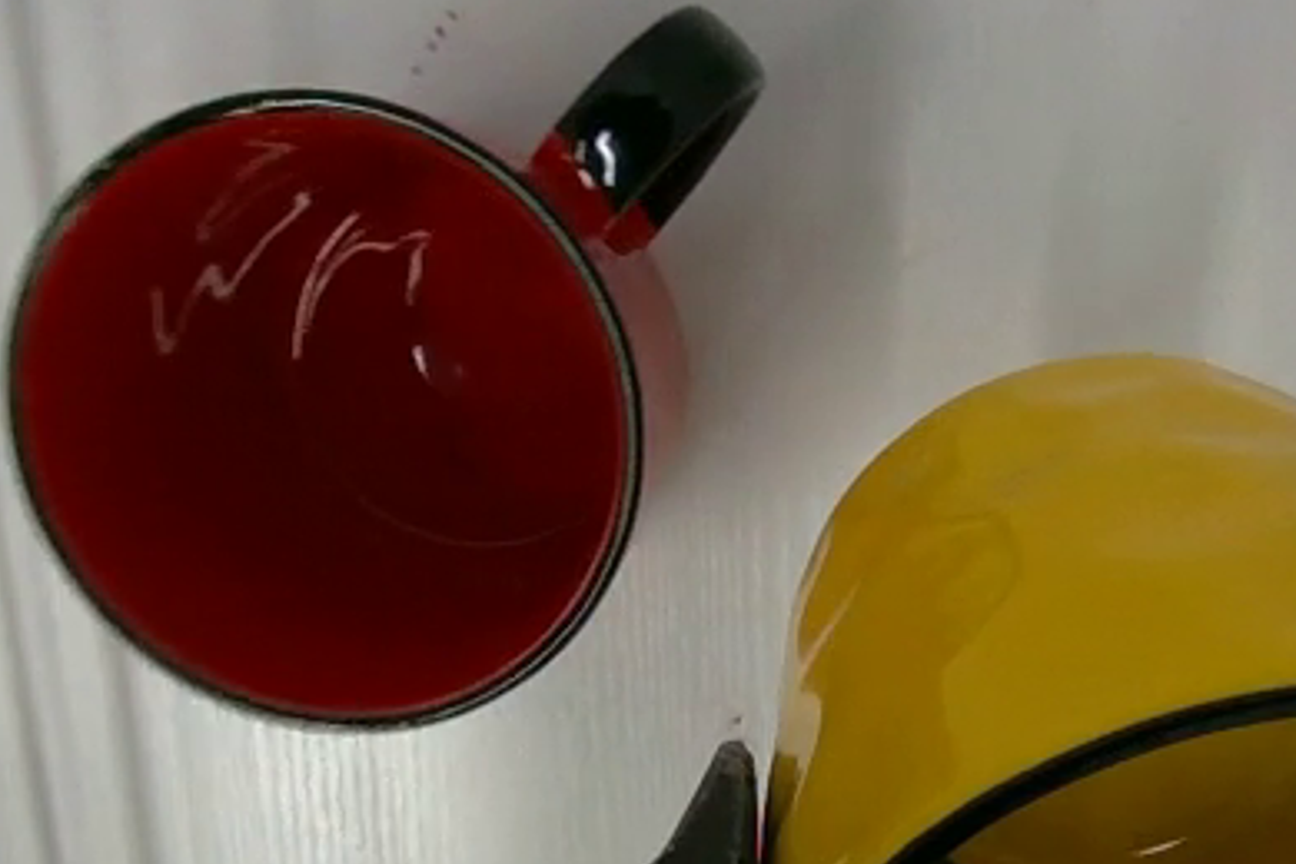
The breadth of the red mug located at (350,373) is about 10.6cm.
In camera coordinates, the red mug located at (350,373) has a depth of 25.1cm.
